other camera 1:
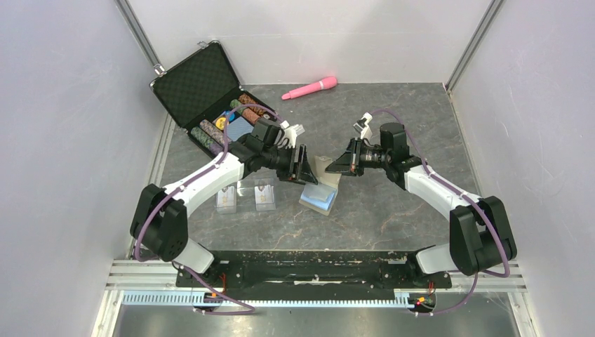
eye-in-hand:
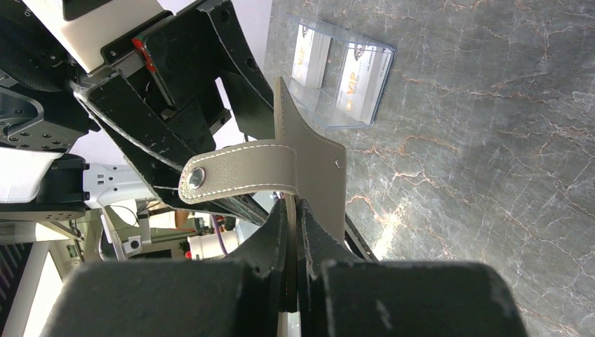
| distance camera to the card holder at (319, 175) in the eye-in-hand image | 6 in |
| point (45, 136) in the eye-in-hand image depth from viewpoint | 10 in |
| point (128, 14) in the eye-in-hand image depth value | 6 in |
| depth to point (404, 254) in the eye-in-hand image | 13 in |
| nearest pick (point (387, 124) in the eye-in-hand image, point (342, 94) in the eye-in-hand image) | point (387, 124) in the eye-in-hand image |
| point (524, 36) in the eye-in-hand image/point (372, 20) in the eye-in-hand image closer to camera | point (524, 36) in the eye-in-hand image |
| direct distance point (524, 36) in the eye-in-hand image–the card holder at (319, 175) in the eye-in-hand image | 7 in |
